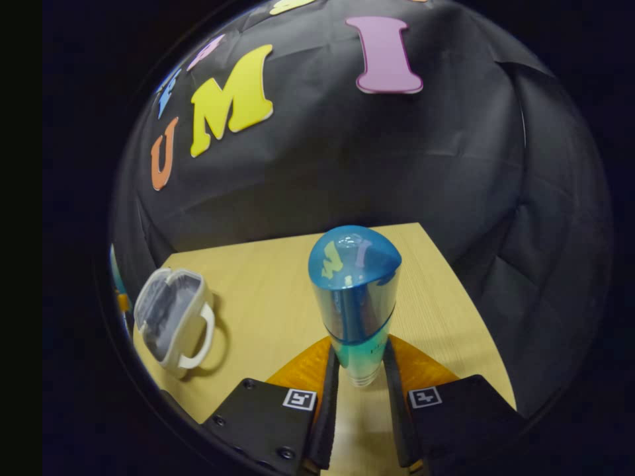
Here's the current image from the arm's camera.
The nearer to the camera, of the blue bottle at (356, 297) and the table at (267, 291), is the blue bottle.
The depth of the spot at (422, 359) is nine centimetres.
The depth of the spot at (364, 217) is fifty-seven centimetres.
